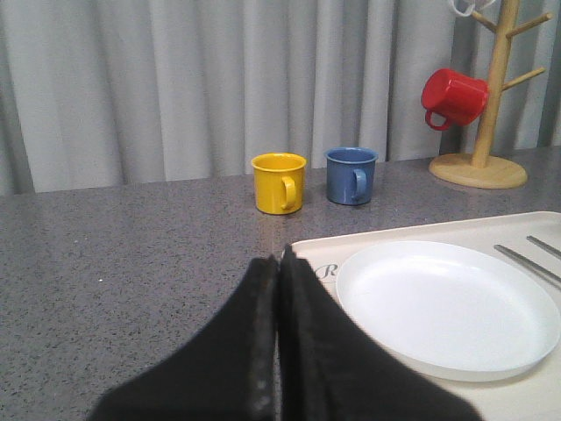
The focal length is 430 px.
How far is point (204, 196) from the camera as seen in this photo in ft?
2.18

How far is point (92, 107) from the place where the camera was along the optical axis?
0.66 m

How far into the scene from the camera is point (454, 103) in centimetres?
64.8

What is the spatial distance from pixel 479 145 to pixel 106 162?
613 millimetres

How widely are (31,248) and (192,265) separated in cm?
20.3

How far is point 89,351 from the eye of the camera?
0.35 meters

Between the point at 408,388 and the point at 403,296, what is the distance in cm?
37.3

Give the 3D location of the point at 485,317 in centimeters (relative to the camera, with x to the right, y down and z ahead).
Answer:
(18.1, 11.2, 38.4)

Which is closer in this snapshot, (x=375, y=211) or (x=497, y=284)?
(x=497, y=284)

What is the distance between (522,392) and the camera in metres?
0.31

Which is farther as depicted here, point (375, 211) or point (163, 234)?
point (375, 211)

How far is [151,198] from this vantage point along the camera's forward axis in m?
0.66

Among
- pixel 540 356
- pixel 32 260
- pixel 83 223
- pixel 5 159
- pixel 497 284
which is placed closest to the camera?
pixel 540 356

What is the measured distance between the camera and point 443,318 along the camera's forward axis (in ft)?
1.26

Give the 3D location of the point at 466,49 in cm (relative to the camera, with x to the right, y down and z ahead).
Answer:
(33.5, -25.5, 78.2)

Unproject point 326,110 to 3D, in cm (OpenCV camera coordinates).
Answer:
(7.8, -13.8, 74.2)

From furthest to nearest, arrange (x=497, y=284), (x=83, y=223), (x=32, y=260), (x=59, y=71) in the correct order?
(x=59, y=71) > (x=83, y=223) > (x=32, y=260) > (x=497, y=284)

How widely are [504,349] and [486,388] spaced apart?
5.0 cm

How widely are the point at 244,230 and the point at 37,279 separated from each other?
0.23 m

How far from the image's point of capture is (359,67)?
75.2 centimetres

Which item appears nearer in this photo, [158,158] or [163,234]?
[163,234]

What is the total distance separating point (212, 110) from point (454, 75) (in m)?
0.38

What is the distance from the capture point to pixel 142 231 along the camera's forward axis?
55.3 cm
